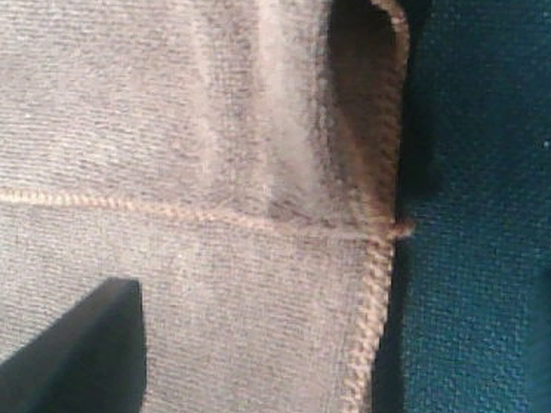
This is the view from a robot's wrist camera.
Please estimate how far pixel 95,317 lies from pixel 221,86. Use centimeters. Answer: 5.7 cm
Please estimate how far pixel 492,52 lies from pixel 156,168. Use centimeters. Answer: 7.2 cm
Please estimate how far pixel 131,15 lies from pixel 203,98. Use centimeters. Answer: 2.3 cm
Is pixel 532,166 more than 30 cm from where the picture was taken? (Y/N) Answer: N
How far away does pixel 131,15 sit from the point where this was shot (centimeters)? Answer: 14.9 cm
